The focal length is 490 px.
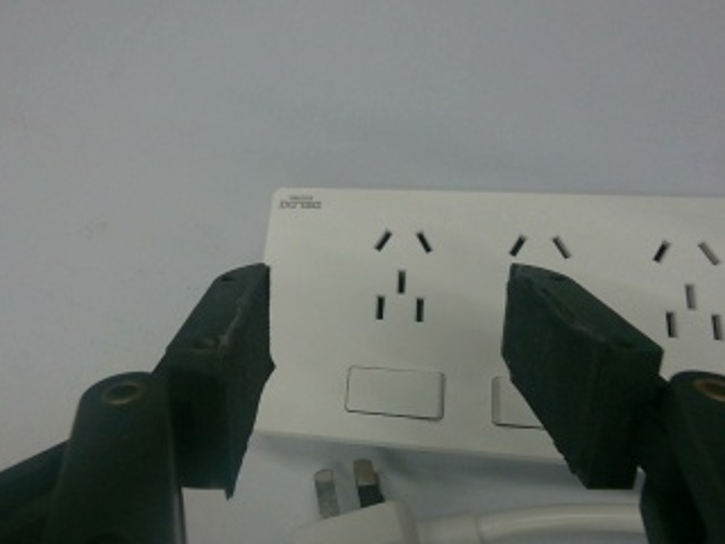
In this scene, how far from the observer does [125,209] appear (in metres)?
0.211

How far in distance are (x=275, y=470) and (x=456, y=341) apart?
79 millimetres

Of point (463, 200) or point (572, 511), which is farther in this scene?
point (463, 200)

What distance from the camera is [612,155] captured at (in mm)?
197

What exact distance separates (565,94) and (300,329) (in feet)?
0.483

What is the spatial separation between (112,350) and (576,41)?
23.3 centimetres

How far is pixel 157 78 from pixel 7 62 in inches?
3.44

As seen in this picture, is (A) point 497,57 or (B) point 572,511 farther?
(A) point 497,57

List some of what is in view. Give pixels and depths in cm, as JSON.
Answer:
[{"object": "white power strip", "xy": [621, 273], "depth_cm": 15.7}]

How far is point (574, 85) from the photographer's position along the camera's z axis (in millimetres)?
208

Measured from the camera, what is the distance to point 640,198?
0.164 meters

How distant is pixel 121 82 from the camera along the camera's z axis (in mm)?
233

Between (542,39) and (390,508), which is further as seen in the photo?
(542,39)

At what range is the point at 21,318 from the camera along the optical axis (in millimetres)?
200

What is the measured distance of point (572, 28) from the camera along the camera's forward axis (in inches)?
8.53

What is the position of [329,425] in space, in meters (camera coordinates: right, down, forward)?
(-0.010, 0.047, 0.152)

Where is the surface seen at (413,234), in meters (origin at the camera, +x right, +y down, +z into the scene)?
(0.017, -0.013, 0.168)

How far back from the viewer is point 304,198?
0.579ft
